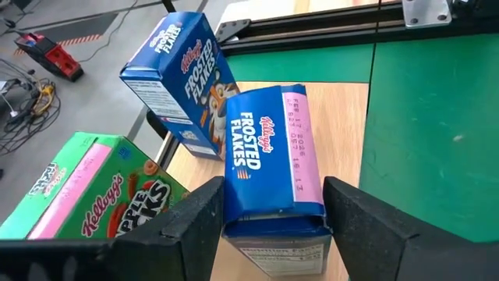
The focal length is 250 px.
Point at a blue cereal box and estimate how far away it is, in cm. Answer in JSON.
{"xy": [175, 73], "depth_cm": 17.8}
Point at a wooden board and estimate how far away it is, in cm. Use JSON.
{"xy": [337, 98], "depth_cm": 26.6}
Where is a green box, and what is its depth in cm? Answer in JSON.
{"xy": [103, 190], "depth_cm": 13.7}
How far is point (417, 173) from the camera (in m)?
0.243
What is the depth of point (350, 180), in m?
0.215
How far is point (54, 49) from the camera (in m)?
2.119
